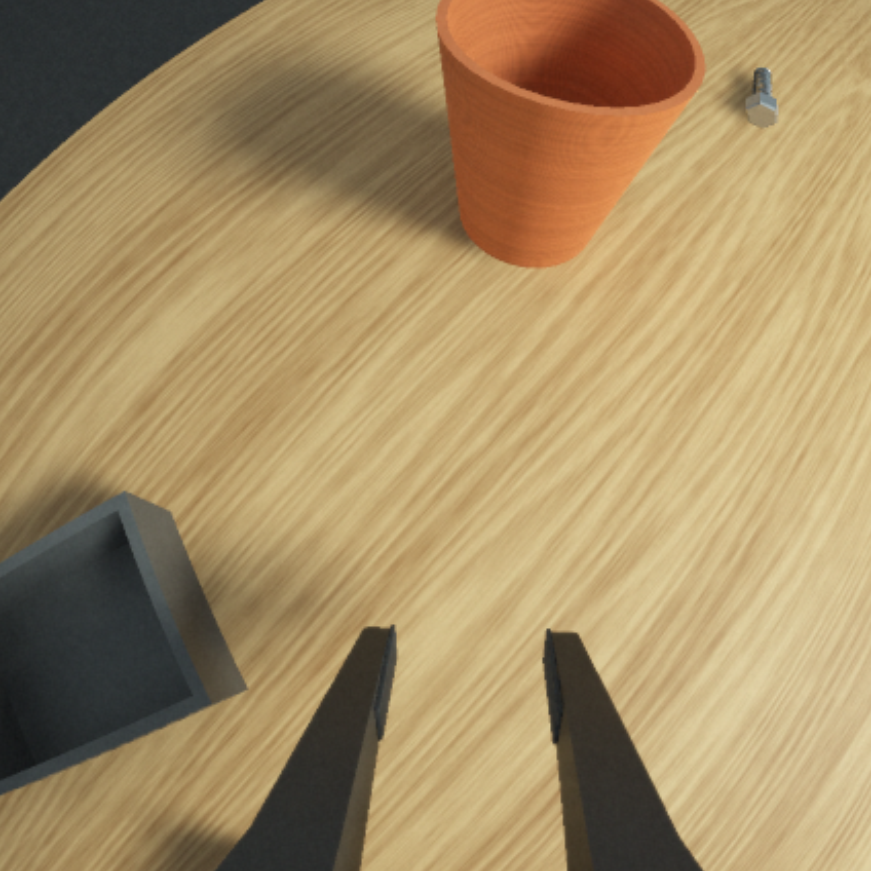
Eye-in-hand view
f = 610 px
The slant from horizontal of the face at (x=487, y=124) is 83 degrees.
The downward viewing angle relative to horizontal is 73 degrees.
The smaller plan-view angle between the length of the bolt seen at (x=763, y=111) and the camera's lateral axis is 71 degrees.
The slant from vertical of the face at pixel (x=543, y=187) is 7 degrees.
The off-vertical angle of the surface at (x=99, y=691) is 90 degrees.
